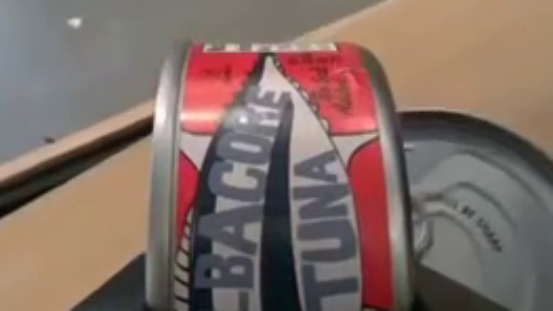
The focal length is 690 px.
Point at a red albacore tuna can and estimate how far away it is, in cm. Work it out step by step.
Position in the image: (278, 257)
Opposite edges: (148, 287), (408, 287)
Size in pixels = 408 - 148 = 260 px
Physical size ≈ 3.2 cm
Distance = focal length * physical size / size in pixels = 690 * 3.2 / 260 = 8.5 cm
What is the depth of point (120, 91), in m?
1.660
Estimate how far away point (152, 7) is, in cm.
172.5
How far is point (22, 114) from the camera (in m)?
1.782
